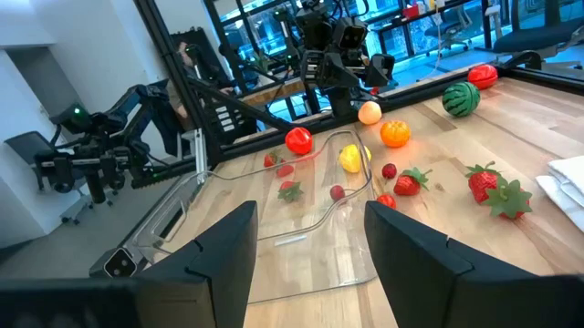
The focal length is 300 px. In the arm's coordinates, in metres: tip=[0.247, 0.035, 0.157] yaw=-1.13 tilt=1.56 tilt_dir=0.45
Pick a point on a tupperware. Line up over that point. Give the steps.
Tupperware: pixel (301, 227)
Going straight down, the gripper lands: below the image
Error right in the image ≈ -0.055 m
Error up in the image ≈ 0.257 m
Image right, in the arm's axes = (cos(yaw), sin(yaw)) = (cos(-1.13), sin(-1.13)) = (0.427, -0.904)
Image up, in the arm's axes = (-sin(yaw), cos(yaw)) = (0.904, 0.427)
Move = error right · image right + error up · image up = -0.055 · (0.427, -0.904) + 0.257 · (0.904, 0.427) = (0.209, 0.159) m
Goal = tip + move = (0.247, 0.035) + (0.209, 0.159) = (0.456, 0.194) m
Distance to move = √(0.209² + 0.159²) = 0.263 m
Lined up already (within 0.02 m)? 0.263 ≥ 0.02, so no
